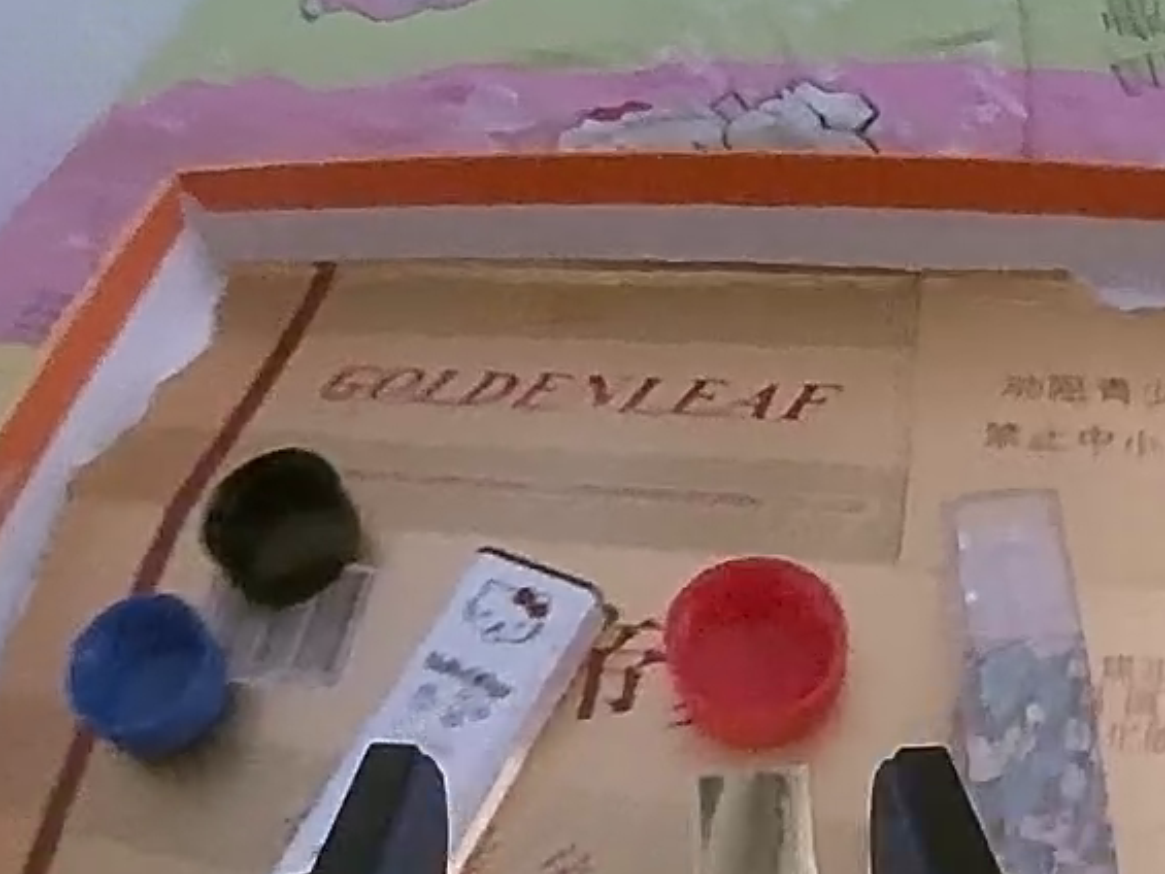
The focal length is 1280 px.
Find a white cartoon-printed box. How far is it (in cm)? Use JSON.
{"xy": [467, 710], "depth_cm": 20.6}
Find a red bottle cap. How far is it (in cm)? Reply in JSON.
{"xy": [759, 652], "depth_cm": 21.1}
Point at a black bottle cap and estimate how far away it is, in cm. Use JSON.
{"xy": [285, 524], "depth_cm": 23.9}
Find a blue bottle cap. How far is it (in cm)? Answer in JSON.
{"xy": [151, 673], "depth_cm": 22.2}
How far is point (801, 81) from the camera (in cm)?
34.9
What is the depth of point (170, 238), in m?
0.30
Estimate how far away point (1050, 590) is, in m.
0.20
